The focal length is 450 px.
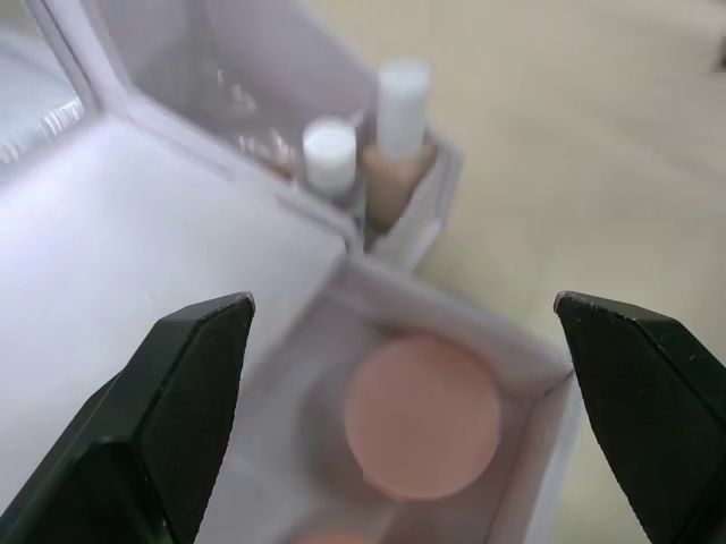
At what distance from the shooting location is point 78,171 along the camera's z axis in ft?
0.56

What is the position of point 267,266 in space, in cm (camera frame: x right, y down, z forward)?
(-3.1, 0.1, 15.1)

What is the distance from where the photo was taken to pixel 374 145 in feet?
0.77

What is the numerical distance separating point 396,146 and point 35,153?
0.514ft

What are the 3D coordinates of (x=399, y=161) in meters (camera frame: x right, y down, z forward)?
(0.022, -0.055, 0.237)

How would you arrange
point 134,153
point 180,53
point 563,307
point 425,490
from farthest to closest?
point 180,53 > point 134,153 > point 425,490 > point 563,307

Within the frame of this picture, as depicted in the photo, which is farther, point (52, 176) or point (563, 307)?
point (52, 176)

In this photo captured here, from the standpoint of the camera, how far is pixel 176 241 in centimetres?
15.5

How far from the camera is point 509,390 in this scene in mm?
172

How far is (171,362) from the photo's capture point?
65 millimetres

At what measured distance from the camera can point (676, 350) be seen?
6.7 centimetres

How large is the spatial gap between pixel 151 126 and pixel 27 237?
62 millimetres

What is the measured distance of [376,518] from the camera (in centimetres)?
14.7

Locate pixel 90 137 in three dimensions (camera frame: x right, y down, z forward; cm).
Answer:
(-10.9, -5.1, 18.0)

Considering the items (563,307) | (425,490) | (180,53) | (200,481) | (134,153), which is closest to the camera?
(200,481)

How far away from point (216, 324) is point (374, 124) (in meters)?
0.19

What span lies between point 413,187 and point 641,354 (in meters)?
0.19

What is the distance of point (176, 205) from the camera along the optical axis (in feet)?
0.54

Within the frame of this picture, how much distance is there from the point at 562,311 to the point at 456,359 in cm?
7.1

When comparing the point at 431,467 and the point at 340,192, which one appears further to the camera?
the point at 340,192

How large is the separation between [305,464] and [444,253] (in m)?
0.17

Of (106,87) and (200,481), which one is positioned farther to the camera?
(106,87)

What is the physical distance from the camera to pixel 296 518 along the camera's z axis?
14.6 centimetres
